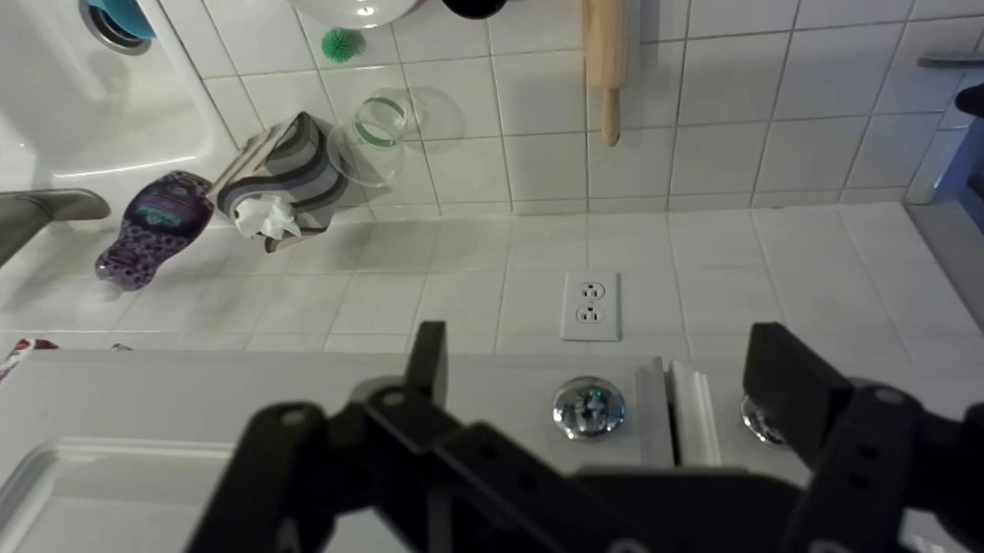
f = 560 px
Give me the range from the camera to the rolling pin.
A. 163 centimetres
B. 99 centimetres
C. 61 centimetres
D. 266 centimetres
-> C
How wide is the round shiny metal knob @ (589, 402) from the gripper's point of view?
A. 3 centimetres
B. 2 centimetres
-> A
Please tell me the depth of the tissue box as seen from the camera.
A. 37 centimetres
B. 71 centimetres
-> B
Estimate the camera's range to the round shiny metal knob @ (589, 402).
A. 53 centimetres
B. 25 centimetres
-> B
